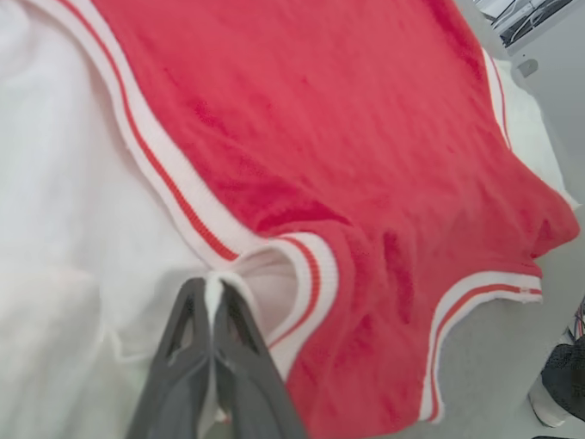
<question>Which is more close to camera, the spot at pixel column 376, row 357 or the spot at pixel column 66, row 179? Format: JSON</question>
<answer>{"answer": "spot at pixel column 66, row 179"}</answer>
<question>How much farther away does the spot at pixel column 276, row 91 sit than the spot at pixel column 286, row 207, in millimeters? Format: JSON</question>
<answer>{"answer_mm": 24}</answer>
<question>what depth is the spot at pixel column 239, row 306 at
In millimeters, please. Format: JSON</question>
<answer>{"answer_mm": 85}</answer>
<question>Please identify which of the spot at pixel column 151, row 312 and the spot at pixel column 202, row 346 is nearest the camera. Format: JSON</question>
<answer>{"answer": "spot at pixel column 202, row 346"}</answer>
